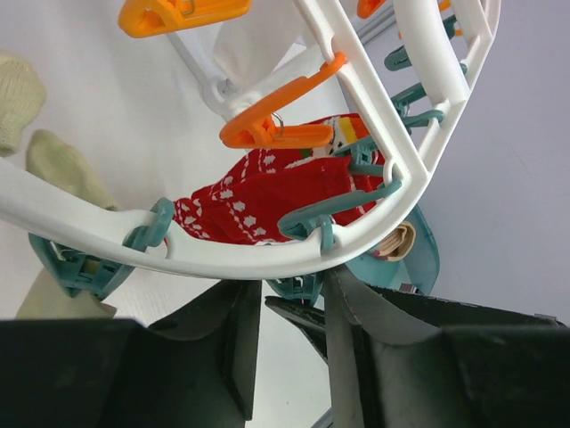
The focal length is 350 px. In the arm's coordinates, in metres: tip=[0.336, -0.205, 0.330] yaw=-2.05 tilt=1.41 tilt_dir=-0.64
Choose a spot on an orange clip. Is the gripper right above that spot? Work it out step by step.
Orange clip: pixel (252, 129)
Where the gripper would land: (291, 259)
Gap right in the image ~ -0.018 m
Gap up in the image ~ 0.066 m
Image right, in the arm's axes = (cos(yaw), sin(yaw)) = (cos(-2.05), sin(-2.05)) = (-0.461, -0.887)
Image up, in the arm's axes = (-sin(yaw), cos(yaw)) = (0.887, -0.461)
Move = gap right * image right + gap up * image up = -0.018 * (-0.461, -0.887) + 0.066 * (0.887, -0.461) = (0.067, -0.014) m
Goal = tip + move = (0.336, -0.205) + (0.067, -0.014) = (0.403, -0.219) m
Length of the move = sqrt(0.067**2 + (-0.014)**2) = 0.068 m
Lined up (within 0.02 m)? 0.068 >= 0.02, so no
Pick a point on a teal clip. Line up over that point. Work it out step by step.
Teal clip: pixel (72, 267)
Where the gripper would land: (291, 259)
Gap right in the image ~ -0.074 m
Gap up in the image ~ -0.013 m
Image right, in the arm's axes = (cos(yaw), sin(yaw)) = (cos(-2.05), sin(-2.05)) = (-0.461, -0.887)
Image up, in the arm's axes = (-sin(yaw), cos(yaw)) = (0.887, -0.461)
Move = gap right * image right + gap up * image up = -0.074 * (-0.461, -0.887) + (-0.013) * (0.887, -0.461) = (0.023, 0.072) m
Goal = tip + move = (0.336, -0.205) + (0.023, 0.072) = (0.359, -0.133) m
Length of the move = sqrt(0.023**2 + 0.072**2) = 0.076 m
Already lined up (within 0.02 m)? 0.076 >= 0.02, so no
